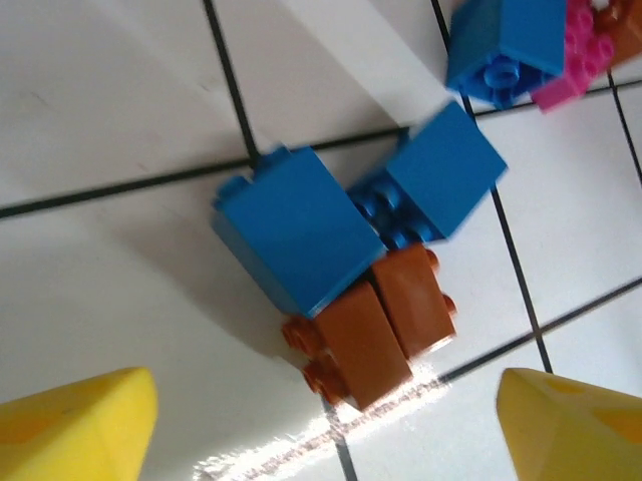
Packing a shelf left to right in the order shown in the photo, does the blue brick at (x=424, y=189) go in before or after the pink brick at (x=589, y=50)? before
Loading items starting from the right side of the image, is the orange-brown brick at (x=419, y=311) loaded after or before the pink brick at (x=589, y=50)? after
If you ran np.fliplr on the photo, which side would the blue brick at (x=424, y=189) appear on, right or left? left
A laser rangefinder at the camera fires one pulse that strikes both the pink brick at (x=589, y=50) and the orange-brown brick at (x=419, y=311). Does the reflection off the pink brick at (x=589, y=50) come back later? yes
